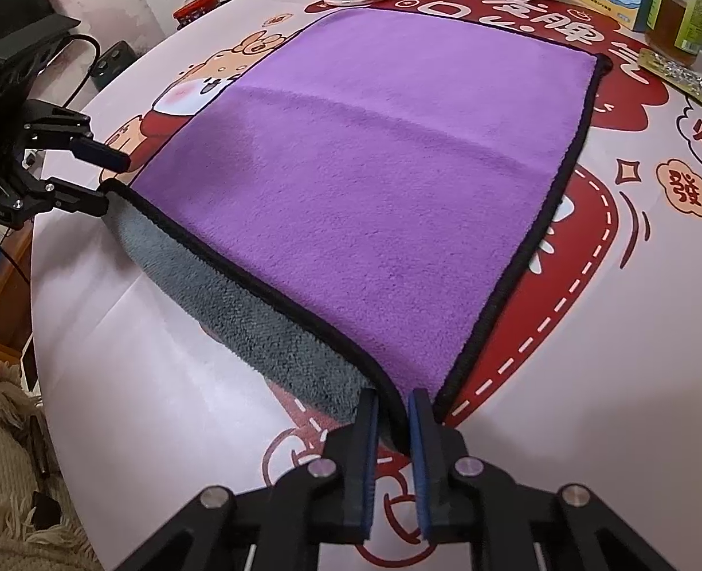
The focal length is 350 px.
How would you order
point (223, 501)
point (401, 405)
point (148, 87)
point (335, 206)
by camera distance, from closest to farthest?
point (223, 501)
point (401, 405)
point (335, 206)
point (148, 87)

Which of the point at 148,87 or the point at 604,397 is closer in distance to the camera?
the point at 604,397

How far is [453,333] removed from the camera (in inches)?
5.70

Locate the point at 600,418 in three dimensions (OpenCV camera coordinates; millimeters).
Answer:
(108, 57, 116)

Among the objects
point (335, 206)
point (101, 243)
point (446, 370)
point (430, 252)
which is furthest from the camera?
point (101, 243)

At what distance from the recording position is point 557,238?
0.507ft

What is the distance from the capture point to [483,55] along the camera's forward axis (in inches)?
8.89

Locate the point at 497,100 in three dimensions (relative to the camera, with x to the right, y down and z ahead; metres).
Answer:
(0.095, -0.128, 0.199)

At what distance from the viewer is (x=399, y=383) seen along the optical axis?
0.141 meters

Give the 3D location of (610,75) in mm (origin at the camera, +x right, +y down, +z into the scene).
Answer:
(219, -193, 204)

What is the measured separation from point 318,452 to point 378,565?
58 mm

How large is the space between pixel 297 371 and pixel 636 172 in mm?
232

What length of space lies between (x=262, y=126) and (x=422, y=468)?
240 mm

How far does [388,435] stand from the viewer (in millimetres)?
122

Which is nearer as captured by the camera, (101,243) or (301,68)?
(101,243)

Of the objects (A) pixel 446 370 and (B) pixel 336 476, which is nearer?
(B) pixel 336 476

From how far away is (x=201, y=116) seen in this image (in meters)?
0.266

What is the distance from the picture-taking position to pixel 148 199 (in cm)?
23.4

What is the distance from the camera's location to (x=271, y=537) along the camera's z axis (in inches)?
2.10

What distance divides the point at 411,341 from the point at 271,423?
0.074 meters

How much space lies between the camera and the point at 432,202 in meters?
0.174

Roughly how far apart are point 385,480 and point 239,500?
7.8 centimetres

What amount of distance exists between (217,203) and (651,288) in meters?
0.257
